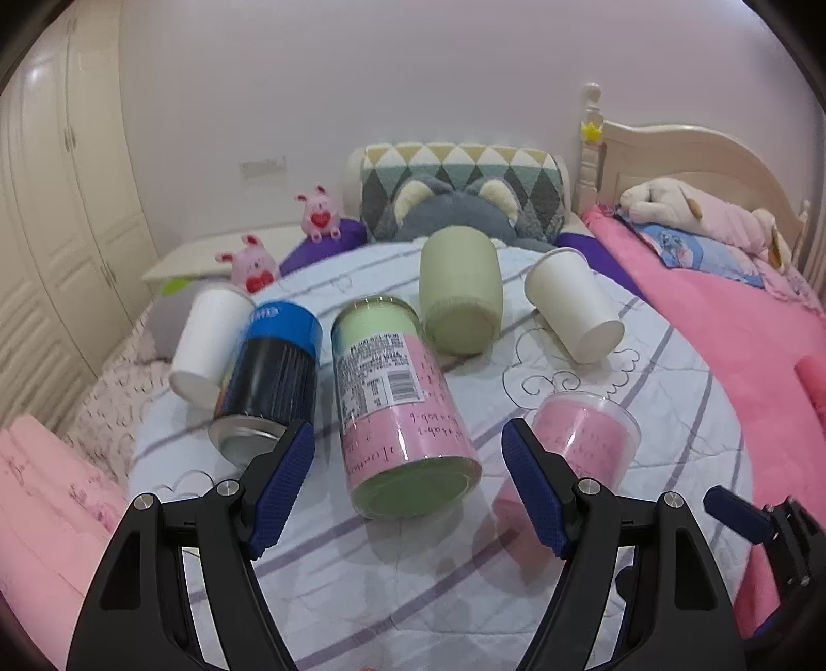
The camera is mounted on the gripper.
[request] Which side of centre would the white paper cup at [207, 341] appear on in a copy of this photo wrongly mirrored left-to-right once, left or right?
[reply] right
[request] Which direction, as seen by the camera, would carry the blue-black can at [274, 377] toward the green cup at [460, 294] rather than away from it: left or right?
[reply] right
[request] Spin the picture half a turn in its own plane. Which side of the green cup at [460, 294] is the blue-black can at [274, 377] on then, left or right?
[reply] right
